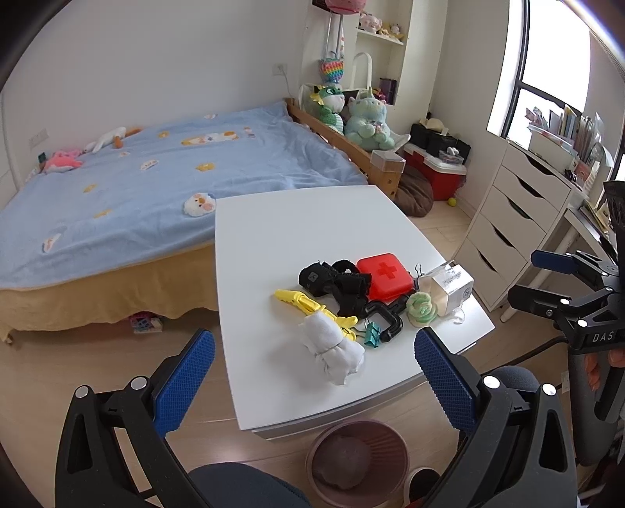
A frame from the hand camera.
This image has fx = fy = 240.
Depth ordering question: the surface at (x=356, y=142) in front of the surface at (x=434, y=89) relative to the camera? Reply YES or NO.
YES
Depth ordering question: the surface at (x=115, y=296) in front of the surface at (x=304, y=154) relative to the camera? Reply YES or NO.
YES
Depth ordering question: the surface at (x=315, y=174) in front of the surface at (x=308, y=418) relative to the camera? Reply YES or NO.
NO
